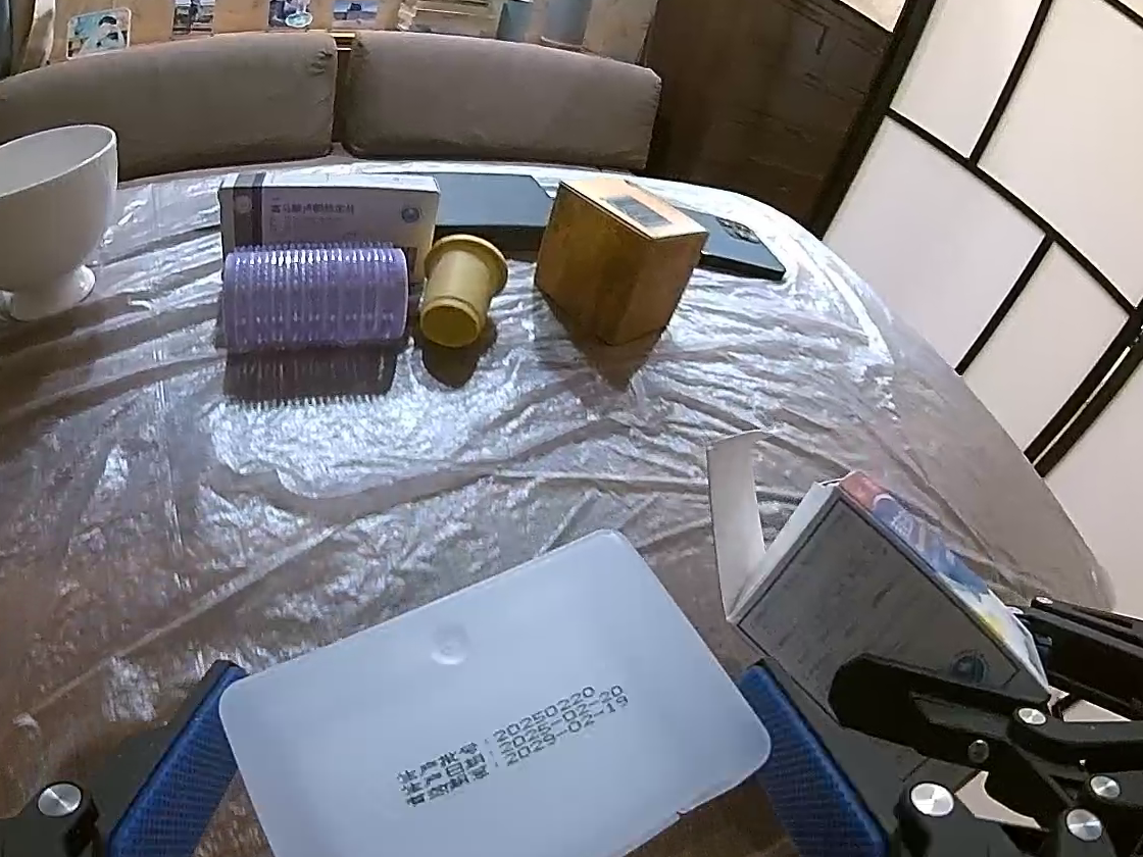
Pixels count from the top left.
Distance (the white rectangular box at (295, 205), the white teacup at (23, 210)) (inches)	4
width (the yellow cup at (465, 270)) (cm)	3
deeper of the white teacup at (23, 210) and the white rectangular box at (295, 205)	white rectangular box
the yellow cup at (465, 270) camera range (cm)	24
